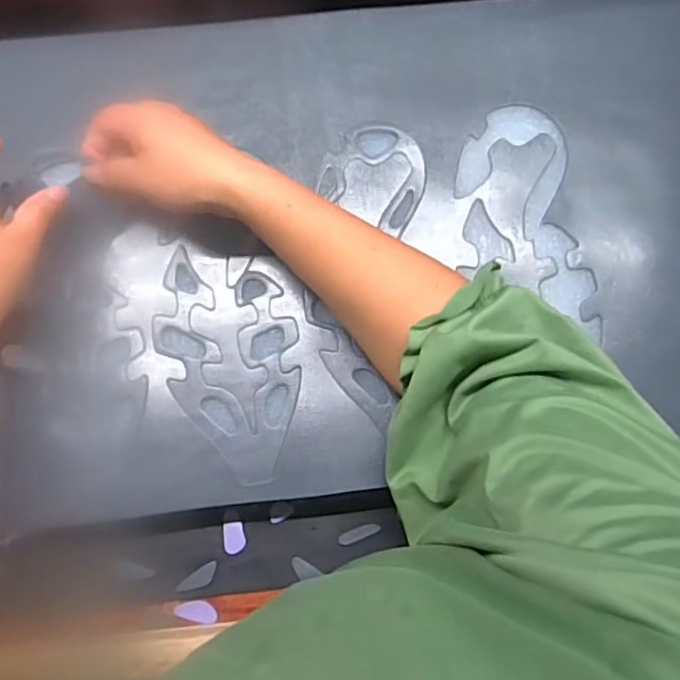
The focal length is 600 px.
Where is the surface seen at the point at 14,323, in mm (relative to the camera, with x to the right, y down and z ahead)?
(-237, -12, 438)

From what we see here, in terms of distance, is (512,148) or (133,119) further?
(512,148)

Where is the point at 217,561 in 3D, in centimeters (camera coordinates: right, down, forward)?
(-9.4, 16.9, 46.0)

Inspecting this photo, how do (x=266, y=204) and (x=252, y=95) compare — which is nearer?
(x=266, y=204)

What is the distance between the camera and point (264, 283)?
45.1cm

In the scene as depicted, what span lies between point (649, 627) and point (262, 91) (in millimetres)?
437

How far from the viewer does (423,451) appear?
393mm

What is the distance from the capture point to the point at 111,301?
17.50 inches

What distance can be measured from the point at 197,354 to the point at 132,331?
5.0 centimetres

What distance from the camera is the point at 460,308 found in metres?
0.356

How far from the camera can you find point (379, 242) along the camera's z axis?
0.379 m

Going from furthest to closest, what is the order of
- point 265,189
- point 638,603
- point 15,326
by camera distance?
point 15,326 → point 265,189 → point 638,603

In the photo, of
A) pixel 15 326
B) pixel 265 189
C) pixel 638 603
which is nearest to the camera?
pixel 638 603

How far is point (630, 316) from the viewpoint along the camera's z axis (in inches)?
17.88

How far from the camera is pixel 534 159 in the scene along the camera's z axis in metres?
0.473

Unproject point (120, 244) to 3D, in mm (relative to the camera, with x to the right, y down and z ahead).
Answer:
(-164, -72, 450)

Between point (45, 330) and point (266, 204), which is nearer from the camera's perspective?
point (266, 204)

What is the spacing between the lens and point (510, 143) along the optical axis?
47.2 centimetres

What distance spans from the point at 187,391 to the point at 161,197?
0.138 metres

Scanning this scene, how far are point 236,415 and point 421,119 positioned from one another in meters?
0.270

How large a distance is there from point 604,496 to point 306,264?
0.217 metres

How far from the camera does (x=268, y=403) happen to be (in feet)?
1.439

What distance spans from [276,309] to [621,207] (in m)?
0.279
